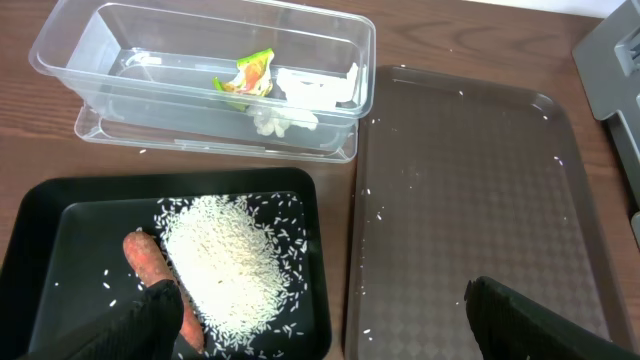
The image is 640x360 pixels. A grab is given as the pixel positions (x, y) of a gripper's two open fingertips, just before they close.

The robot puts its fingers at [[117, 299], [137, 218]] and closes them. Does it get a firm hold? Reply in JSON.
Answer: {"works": false, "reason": "slips"}

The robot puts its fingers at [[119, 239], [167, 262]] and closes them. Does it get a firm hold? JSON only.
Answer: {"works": false, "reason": "finger_hits_object"}

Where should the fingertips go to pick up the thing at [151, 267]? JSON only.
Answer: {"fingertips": [[123, 272], [172, 245]]}

